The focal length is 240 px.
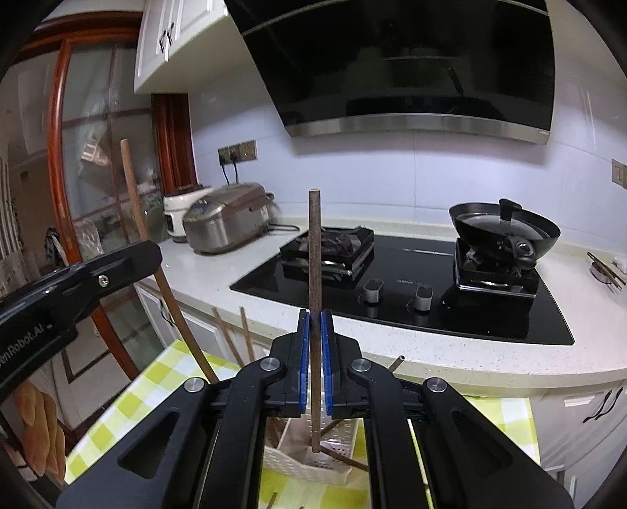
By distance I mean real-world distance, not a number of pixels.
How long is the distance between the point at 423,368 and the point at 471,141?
28.03 inches

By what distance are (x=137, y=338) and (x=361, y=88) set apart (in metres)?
1.66

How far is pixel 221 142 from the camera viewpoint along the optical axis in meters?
1.06

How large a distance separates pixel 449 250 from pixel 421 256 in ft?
0.36

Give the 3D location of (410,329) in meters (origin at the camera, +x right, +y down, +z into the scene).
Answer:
(0.166, 0.122, 0.387)

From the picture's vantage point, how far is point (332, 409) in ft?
0.22

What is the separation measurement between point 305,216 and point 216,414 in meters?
0.98

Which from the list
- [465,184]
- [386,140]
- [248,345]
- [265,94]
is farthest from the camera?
[265,94]

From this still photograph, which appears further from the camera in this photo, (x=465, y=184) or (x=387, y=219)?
(x=387, y=219)

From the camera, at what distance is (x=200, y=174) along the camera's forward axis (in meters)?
1.22

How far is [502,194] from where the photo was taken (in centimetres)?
61.6

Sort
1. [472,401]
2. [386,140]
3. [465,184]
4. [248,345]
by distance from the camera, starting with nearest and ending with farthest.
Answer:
[248,345], [472,401], [465,184], [386,140]

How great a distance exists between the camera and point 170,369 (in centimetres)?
44.3

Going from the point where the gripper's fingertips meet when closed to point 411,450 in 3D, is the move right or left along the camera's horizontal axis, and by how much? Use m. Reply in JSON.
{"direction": "right", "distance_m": 0.023}

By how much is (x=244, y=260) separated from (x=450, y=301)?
0.59 meters

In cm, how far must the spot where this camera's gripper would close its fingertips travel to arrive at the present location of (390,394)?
6.9

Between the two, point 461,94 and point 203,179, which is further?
point 203,179

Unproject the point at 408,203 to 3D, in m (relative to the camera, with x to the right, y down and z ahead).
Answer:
(0.333, -0.199, 0.800)

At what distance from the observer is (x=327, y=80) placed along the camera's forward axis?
1.890 ft

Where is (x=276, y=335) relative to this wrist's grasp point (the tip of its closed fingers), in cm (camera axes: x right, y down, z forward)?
(-7.5, 10.9, 31.4)

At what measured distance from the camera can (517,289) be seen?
396mm

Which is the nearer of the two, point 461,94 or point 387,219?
point 461,94

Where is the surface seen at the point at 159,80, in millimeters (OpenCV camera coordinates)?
(-731, -840, 718)

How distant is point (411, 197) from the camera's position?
78.6 centimetres

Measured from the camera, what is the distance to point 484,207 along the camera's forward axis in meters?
0.56

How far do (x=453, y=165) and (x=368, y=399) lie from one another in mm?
829

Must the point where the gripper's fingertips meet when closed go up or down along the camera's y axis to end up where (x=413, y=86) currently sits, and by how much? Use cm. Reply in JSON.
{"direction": "up", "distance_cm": 51.5}
